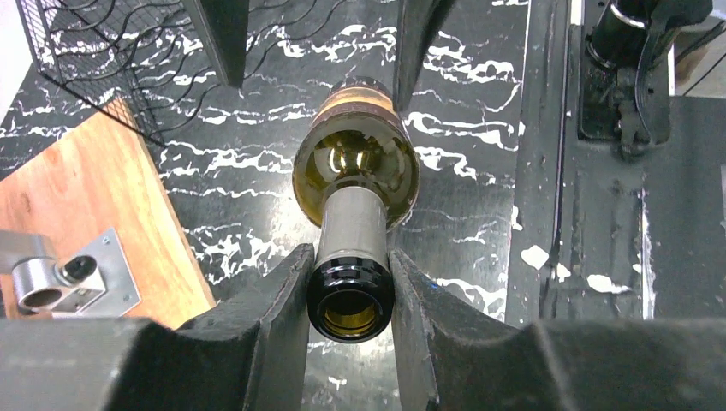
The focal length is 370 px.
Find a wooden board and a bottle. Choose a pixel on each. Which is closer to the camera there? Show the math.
Wooden board: pixel (86, 188), depth ~ 44.1 cm
Bottle: pixel (356, 162), depth ~ 18.1 cm
Depths: 18.1 < 44.1
Closer to the camera: bottle
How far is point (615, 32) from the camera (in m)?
0.309
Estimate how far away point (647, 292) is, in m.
0.289
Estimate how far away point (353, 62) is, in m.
0.425
